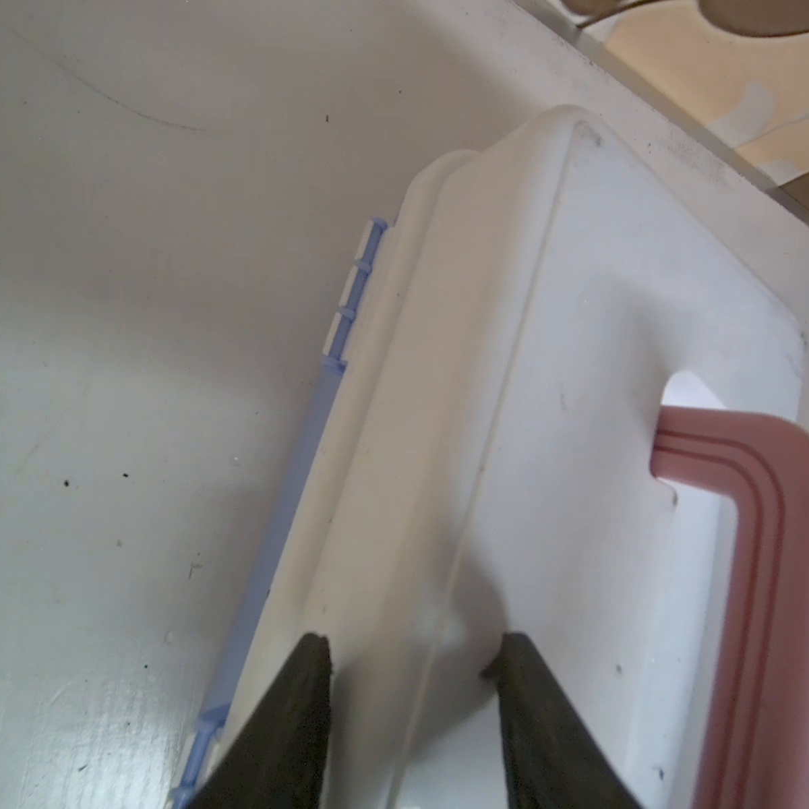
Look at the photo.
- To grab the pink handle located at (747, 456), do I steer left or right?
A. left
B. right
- B
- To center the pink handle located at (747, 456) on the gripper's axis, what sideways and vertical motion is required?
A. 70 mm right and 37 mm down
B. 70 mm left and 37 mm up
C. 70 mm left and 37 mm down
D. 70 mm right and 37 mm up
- D
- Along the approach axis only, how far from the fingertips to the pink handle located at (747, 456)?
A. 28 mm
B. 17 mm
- B
